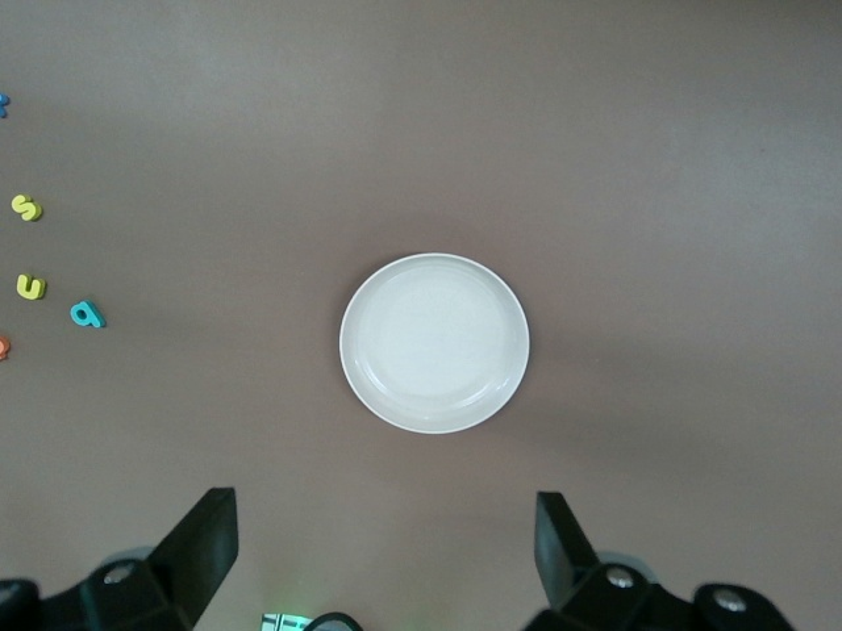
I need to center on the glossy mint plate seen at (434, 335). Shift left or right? Right.
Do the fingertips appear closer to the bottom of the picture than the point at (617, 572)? No.
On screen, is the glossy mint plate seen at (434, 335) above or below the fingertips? Above.
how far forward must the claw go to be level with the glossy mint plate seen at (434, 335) 38.8 cm.
